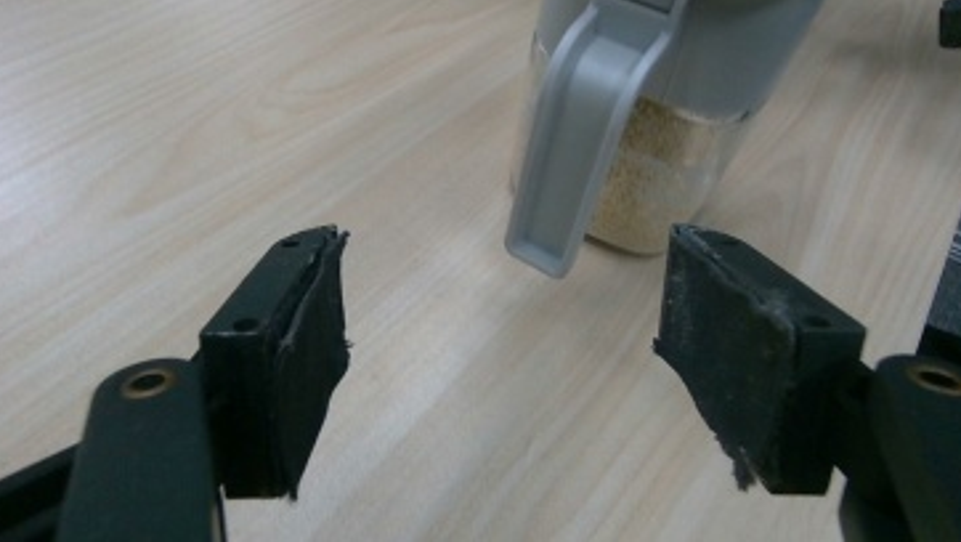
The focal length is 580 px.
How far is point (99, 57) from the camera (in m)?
0.271
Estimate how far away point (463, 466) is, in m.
0.159
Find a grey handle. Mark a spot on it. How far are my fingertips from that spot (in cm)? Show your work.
Where the fingertips would meet: at (508, 261), depth ≈ 11.4 cm
Grey handle: at (566, 144), depth ≈ 15.1 cm
Forward = object depth - fingertip depth = 15.1 - 11.4 = 3.7 cm
Right of the fingertips ≈ 1.8 cm
Down from the fingertips ≈ -2.8 cm
Total distance = √(forward² + right² + down²) = √(3.7² + 1.8² + (-2.8)²) = 5.0 cm
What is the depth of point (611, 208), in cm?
19.6
